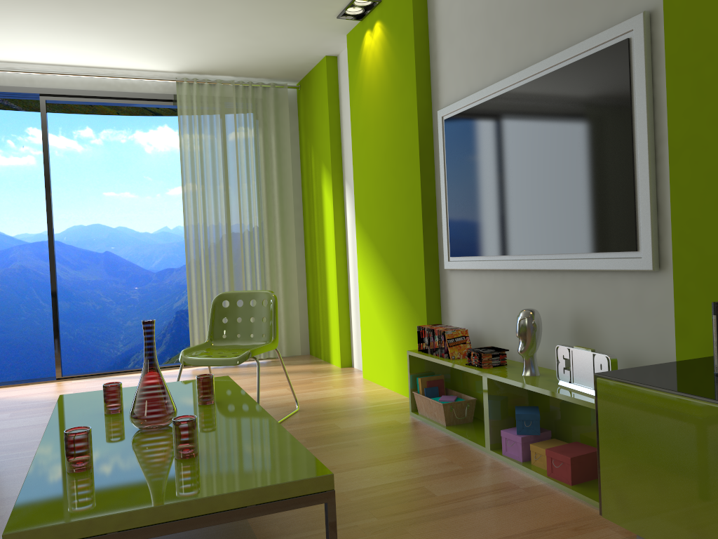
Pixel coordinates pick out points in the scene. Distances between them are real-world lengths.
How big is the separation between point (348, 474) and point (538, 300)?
1187 millimetres

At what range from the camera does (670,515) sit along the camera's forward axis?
1532 millimetres

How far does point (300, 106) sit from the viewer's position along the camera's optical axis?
5.96m

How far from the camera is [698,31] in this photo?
1965 mm

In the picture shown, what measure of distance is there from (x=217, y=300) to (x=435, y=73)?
6.38 ft

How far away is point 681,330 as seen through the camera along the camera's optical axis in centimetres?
208

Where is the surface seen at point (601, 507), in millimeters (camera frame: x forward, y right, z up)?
(1751, 684, -670)

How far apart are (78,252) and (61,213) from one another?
723 mm

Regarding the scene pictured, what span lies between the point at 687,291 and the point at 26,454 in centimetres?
317

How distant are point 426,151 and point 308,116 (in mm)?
2258

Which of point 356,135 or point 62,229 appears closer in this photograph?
point 356,135

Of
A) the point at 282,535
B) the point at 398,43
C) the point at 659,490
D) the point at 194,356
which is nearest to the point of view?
the point at 659,490

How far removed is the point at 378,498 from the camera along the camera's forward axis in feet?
7.93

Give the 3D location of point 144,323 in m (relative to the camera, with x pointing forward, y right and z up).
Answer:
(2.28, -0.78, -0.20)

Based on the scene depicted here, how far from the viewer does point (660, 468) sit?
5.09 feet

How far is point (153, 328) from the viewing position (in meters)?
2.29

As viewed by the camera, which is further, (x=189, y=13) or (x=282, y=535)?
(x=189, y=13)

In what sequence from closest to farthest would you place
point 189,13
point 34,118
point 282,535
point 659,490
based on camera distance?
point 659,490, point 282,535, point 189,13, point 34,118

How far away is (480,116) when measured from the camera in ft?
10.7

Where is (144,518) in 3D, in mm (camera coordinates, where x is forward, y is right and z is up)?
(1540, -530, -616)

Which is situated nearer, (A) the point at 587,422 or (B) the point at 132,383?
(A) the point at 587,422

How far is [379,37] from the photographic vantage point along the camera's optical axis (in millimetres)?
4196

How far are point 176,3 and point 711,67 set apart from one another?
10.8 feet
